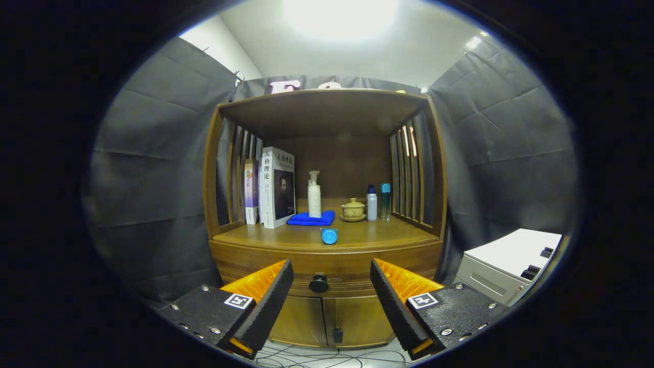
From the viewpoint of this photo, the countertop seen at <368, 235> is 39 cm away.
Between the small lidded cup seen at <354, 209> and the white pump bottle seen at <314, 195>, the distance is 14 cm.
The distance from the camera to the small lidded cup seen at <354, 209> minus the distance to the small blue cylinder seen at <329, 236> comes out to 20 cm.
